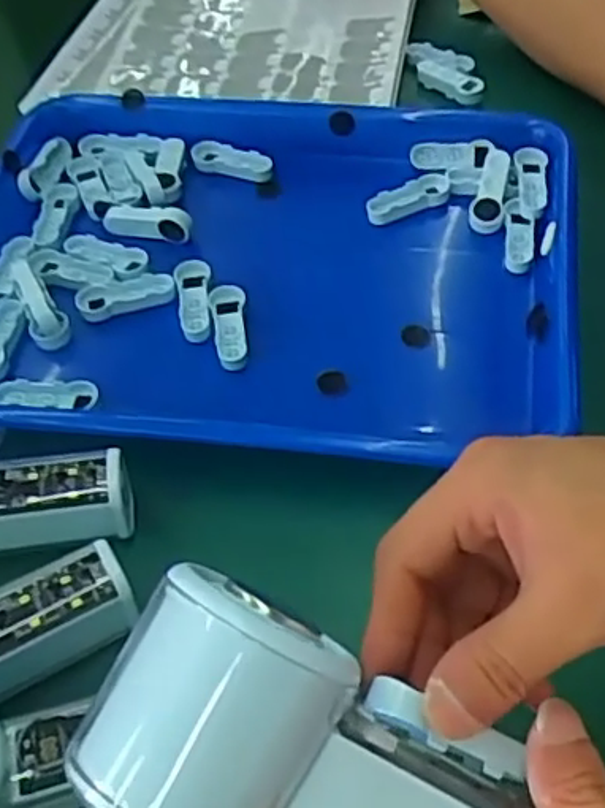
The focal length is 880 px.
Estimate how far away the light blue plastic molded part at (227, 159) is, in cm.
54.4
